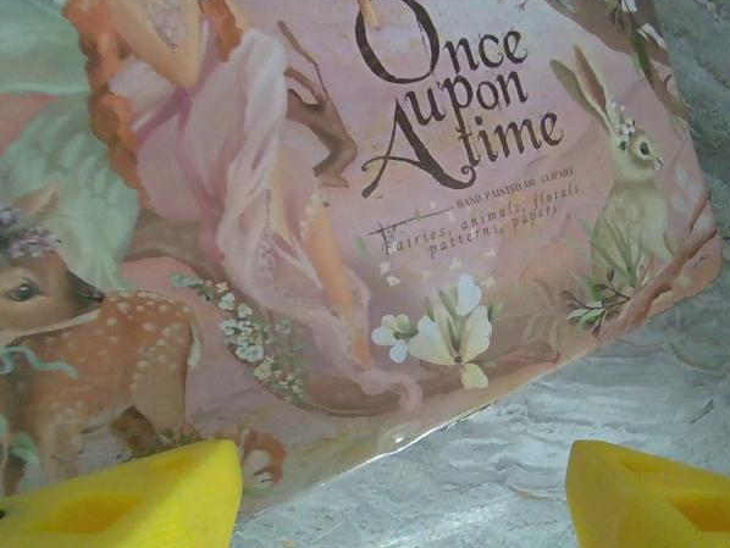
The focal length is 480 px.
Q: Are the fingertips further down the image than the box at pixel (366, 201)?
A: Yes.
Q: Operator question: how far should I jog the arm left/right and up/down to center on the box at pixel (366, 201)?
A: The offset is 10 millimeters to the left and 36 millimeters up.
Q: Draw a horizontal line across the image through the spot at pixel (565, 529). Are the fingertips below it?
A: No.
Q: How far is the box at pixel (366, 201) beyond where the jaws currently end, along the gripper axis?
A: That'd be 59 millimeters.
